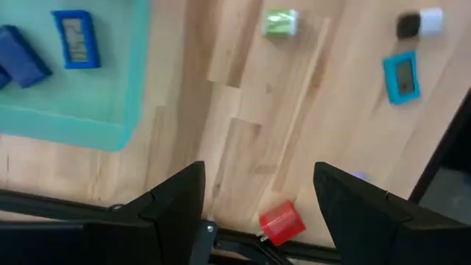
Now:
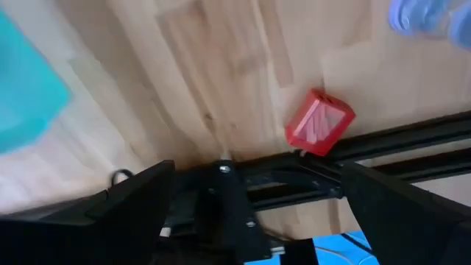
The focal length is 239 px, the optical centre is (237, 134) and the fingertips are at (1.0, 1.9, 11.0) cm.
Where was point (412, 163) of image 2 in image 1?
out of view
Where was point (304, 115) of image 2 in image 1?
[280, 215]
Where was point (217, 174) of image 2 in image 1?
[201, 230]
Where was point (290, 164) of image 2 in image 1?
[252, 243]
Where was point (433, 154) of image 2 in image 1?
out of view
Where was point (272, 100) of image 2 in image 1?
[263, 196]
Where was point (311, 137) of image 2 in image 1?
[274, 231]
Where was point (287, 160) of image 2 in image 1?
[250, 240]
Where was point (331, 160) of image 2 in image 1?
[278, 251]
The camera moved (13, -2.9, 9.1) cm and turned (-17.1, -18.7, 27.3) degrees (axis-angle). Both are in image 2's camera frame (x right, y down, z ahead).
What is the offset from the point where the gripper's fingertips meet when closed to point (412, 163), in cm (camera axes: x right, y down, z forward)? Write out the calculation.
In image 1: out of view, so can't triangulate
Depth ≈ 27.4 cm
Right of the camera ≈ 20.4 cm
Down from the camera ≈ 3.3 cm
From the fingertips = (right, down, depth) − fingertips = (20.4, 3.3, 27.4) − (1.0, 1.9, 11.0) = (19.4, 1.4, 16.4) cm
Between the fingers? no
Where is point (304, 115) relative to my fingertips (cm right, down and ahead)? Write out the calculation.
In image 1: (280, 215)
Lens distortion: small
Corrected for the turn = (280, 215) rotated by (17.1, 18.7, -27.3) degrees = (383, 98)
Shift in x = 383 − 304 = 79 px
Pixels from centre = 383 − 237 = 146 px
Depth = (focal length × move right − pixels from centre × move ahead) / shift = (239 × 13 − 146 × 9.1) / 79 = (3107 − 1328.6) / 79 = 1778.4 / 79 = 22.5 cm
Right of the camera = (x − centre x) × depth / focal length = (304 − 237) × 22.5 / 239 = 6.3 cm
Down from the camera = (y − centre y) × depth / focal length = (115 − 134) × 22.5 / 239 = -1.8 cm
From the fingertips = (right, down, depth) − fingertips = (6.3, -1.8, 22.5) − (1.0, 1.9, 11.0) = (5.3, -3.7, 11.5) cm
Between the fingers? no
